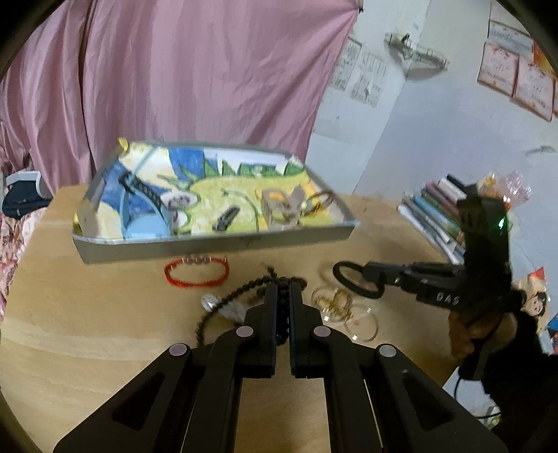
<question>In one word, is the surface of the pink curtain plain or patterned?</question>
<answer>Plain</answer>
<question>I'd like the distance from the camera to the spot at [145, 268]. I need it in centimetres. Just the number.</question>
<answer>17.4</answer>
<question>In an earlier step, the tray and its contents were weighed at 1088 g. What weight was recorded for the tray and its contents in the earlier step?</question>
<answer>The recorded weight was 1088 g.</answer>
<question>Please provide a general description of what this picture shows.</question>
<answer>The picture shows a light wooden table bearing a shallow container with a colourful interior and assorted small items, with a black gripper in the foreground, another dark device at the right and a curtain in the background.</answer>
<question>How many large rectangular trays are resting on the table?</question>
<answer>One tray</answer>
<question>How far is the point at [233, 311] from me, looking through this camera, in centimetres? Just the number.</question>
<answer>16.8</answer>
